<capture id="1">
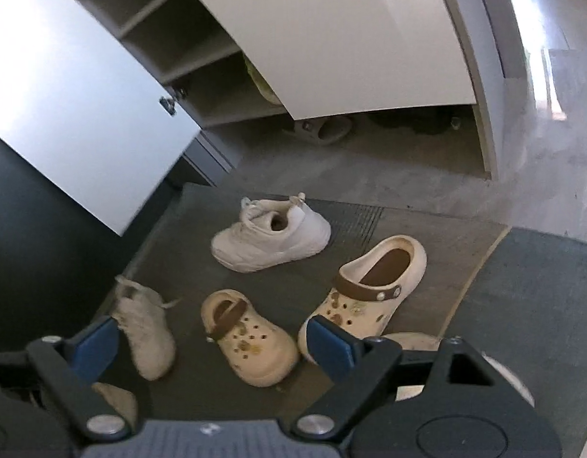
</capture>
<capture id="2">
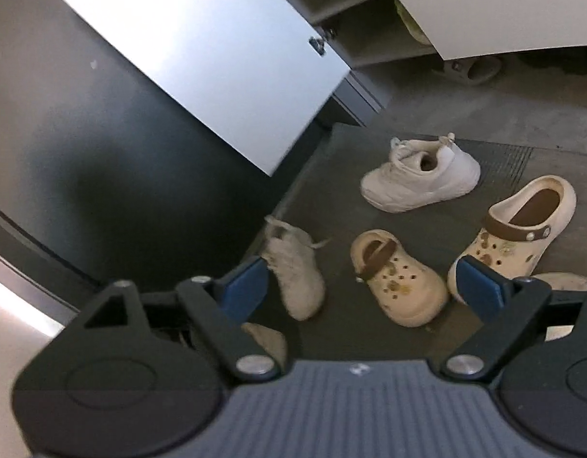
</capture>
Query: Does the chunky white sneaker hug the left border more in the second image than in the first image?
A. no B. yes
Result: A
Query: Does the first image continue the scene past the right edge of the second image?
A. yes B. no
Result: A
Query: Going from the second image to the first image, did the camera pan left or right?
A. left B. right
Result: B
